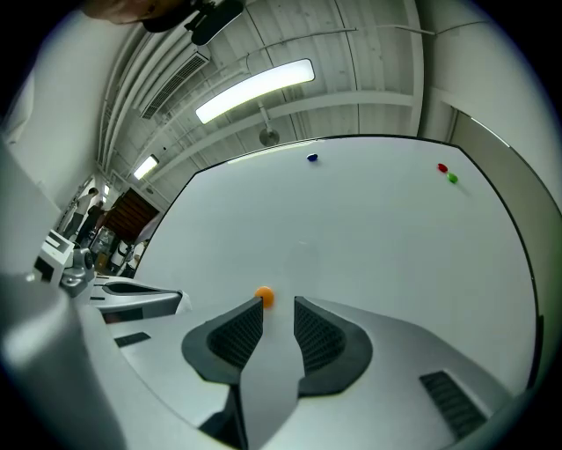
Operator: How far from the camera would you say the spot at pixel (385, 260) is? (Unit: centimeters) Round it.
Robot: Roughly 15 centimeters.
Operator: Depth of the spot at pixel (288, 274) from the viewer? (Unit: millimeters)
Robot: 183 millimeters or so.
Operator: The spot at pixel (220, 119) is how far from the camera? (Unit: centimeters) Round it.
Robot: That's 127 centimeters.
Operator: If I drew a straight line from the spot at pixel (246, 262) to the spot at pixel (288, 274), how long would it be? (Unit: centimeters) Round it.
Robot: Looks like 8 centimeters.
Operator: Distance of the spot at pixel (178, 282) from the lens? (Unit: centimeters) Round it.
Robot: I'd say 24 centimeters.
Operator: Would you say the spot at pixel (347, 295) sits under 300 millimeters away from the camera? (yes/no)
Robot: yes
